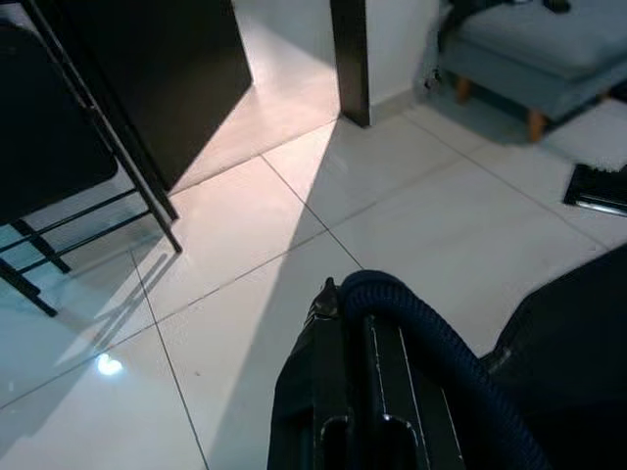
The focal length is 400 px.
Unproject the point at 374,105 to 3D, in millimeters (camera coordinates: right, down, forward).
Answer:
(207, -466, 1418)

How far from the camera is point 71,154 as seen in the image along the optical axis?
87.8 centimetres

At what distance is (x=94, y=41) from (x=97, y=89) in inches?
4.55

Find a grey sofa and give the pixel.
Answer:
(538, 58)

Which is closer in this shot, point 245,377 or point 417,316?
point 417,316

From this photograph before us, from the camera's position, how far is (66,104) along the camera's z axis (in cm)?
83.3

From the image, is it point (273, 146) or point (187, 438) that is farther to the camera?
point (273, 146)

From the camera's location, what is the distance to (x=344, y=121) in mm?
1474

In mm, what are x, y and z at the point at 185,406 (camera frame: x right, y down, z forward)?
(-291, 380, 875)

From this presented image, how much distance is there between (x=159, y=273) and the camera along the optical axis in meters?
1.106

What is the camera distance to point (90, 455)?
830 millimetres

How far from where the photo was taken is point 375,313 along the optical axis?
7.9 cm

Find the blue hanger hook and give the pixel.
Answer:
[423,338]

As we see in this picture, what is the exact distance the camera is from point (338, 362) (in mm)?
69

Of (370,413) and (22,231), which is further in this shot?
(22,231)

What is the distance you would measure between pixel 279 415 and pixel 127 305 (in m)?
1.111

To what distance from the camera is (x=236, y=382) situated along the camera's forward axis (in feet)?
2.947
